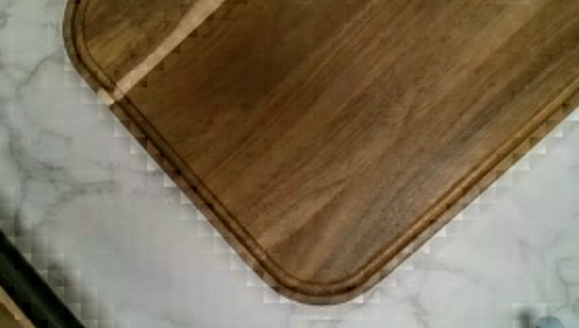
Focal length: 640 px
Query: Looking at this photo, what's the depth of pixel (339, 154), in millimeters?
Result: 450 mm
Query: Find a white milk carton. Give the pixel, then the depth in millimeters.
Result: White milk carton not visible
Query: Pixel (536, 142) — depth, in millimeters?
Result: 443 mm
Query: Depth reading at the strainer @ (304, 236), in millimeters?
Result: No strainer visible
